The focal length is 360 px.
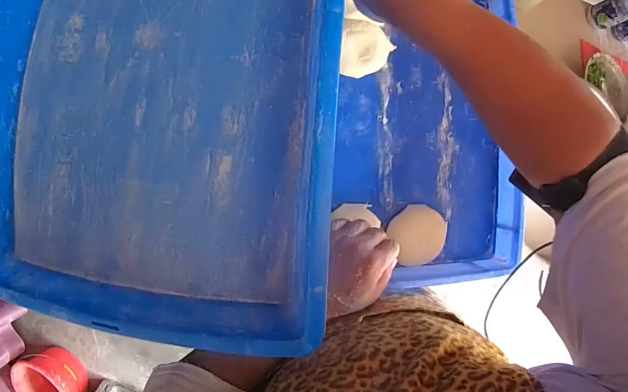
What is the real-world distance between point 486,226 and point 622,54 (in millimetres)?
741

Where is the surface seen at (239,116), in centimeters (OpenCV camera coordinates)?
(-6.0, -6.1, 27.7)

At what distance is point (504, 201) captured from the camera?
1.667ft

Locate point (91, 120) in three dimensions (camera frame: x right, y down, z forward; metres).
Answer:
(-0.193, -0.056, 0.266)

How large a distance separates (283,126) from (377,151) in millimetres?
256

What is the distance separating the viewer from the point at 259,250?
286mm

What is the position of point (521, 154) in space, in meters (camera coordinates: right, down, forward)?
(0.170, -0.029, 0.263)

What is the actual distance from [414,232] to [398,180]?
0.079 metres

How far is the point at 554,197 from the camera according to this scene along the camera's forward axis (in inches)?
9.68

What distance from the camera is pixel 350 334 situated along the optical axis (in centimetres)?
36.2

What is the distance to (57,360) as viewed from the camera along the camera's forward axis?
1052 millimetres

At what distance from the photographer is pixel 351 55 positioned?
1.573ft

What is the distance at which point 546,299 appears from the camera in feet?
0.888

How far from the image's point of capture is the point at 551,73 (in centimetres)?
21.9

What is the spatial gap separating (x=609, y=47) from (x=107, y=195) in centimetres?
111.5

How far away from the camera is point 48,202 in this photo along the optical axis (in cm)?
26.4
